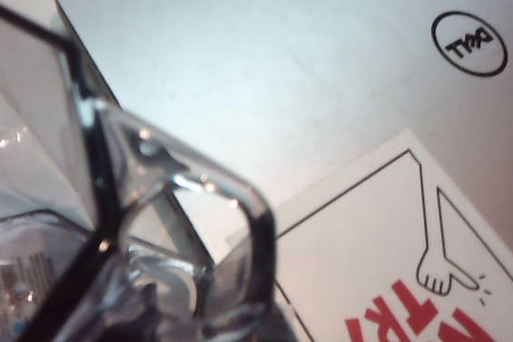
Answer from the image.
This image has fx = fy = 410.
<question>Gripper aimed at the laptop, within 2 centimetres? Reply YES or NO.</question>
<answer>NO</answer>
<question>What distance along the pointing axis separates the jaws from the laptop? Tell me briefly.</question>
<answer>11.8 centimetres forward.</answer>
